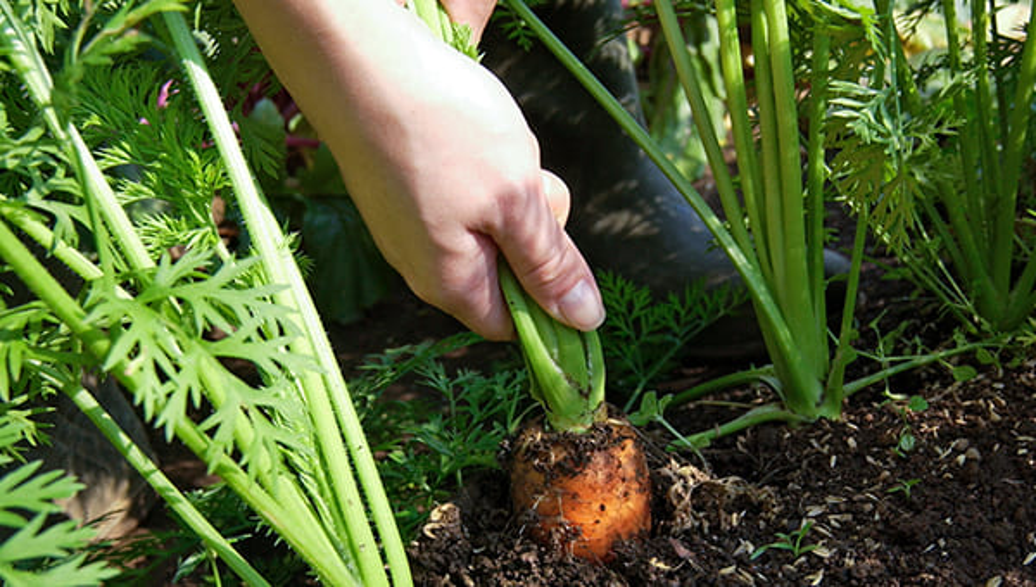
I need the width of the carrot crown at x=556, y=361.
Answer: 2.6 centimeters
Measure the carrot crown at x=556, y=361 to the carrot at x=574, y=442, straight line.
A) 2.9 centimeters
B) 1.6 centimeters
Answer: A
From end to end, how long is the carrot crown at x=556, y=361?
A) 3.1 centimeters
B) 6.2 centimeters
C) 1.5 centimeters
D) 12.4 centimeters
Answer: B
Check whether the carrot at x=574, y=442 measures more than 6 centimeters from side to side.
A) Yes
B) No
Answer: B
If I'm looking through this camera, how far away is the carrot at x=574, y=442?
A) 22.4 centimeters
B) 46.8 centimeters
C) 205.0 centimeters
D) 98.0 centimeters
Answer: B
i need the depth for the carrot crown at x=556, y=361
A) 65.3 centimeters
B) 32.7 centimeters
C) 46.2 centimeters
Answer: C
